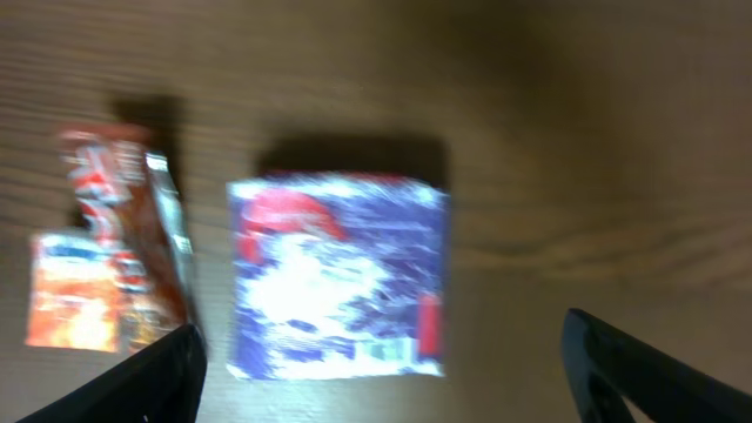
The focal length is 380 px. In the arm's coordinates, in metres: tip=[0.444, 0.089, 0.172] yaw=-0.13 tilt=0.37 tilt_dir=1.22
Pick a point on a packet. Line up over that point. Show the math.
Packet: at (341, 234)
Going straight down, the gripper lands at: (355, 258)
Error right in the image ≈ -0.008 m
Error up in the image ≈ 0.014 m
Image right, in the arm's axes = (cos(yaw), sin(yaw)) = (cos(-0.13), sin(-0.13)) = (0.992, -0.130)
Image up, in the arm's axes = (-sin(yaw), cos(yaw)) = (0.130, 0.992)
Move = error right × image right + error up × image up = -0.008 × (0.992, -0.130) + 0.014 × (0.130, 0.992) = (-0.006, 0.015) m
Goal = tip + move = (0.444, 0.089) + (-0.006, 0.015) = (0.438, 0.104) m
Distance to move = √((-0.006)² + 0.015²) = 0.016 m
Lined up before moving (within 0.02 m)? 0.016 < 0.02, so yes
